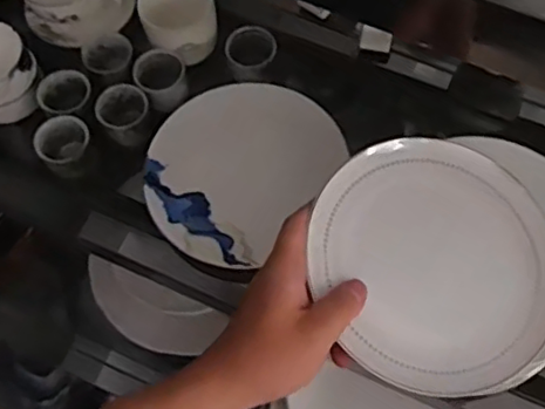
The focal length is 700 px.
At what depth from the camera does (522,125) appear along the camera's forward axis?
791mm

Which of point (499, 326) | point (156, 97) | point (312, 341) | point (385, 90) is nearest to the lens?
point (312, 341)

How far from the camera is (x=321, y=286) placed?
474 millimetres

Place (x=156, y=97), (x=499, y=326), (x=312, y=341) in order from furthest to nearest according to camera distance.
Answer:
(x=156, y=97) → (x=499, y=326) → (x=312, y=341)

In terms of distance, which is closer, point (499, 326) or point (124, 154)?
point (499, 326)

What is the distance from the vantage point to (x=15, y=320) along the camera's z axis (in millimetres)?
1400

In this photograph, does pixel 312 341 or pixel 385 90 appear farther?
pixel 385 90

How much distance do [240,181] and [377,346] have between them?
0.296m

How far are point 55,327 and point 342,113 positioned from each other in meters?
0.805

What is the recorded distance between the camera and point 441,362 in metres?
0.469

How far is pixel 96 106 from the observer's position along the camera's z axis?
2.238 ft

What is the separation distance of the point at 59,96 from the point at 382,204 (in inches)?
14.01

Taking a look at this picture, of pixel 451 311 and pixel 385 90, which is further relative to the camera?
pixel 385 90

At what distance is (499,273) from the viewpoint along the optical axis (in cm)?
50.3

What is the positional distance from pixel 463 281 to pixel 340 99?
53.9 centimetres

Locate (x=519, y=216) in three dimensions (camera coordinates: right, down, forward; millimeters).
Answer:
(186, 9, 514)

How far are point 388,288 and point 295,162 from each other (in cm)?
26.8

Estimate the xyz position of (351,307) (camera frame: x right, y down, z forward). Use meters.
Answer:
(0.052, 0.068, 0.458)

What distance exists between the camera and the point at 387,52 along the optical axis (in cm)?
73.2

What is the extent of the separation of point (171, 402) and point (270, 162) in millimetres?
340

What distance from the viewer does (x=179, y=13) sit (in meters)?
0.692

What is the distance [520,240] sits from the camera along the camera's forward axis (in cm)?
51.1

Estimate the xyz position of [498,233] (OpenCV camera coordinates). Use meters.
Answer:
(0.170, 0.022, 0.514)
